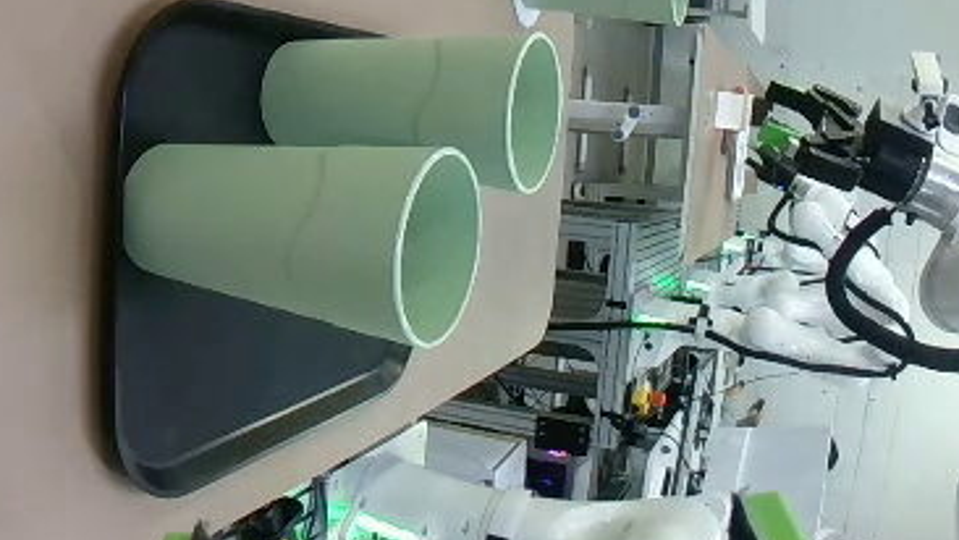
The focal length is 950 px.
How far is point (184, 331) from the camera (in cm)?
49.3
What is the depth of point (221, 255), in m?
0.406
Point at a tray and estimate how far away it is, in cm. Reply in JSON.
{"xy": [213, 378], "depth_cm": 52.2}
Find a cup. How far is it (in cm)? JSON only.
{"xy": [347, 234], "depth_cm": 37.4}
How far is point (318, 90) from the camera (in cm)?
51.7
